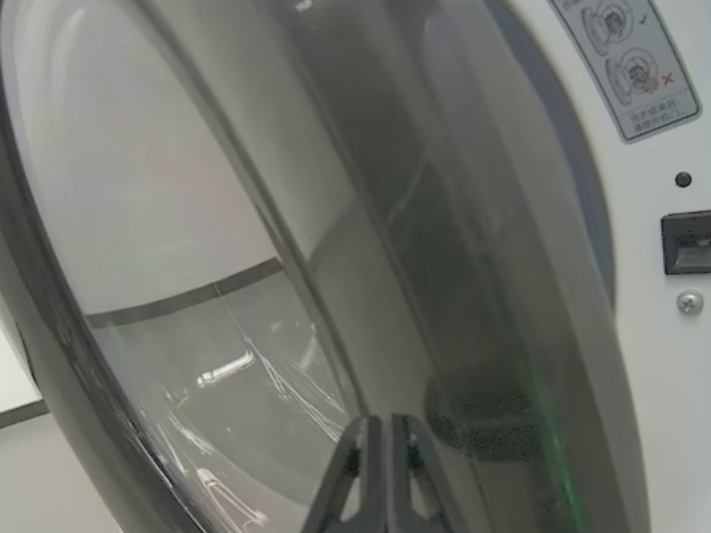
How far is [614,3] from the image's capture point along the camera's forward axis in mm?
236

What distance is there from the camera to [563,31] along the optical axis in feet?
0.818

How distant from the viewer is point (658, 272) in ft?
0.841

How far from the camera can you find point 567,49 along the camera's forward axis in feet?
0.823

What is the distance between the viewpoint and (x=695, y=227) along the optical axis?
24.3 centimetres
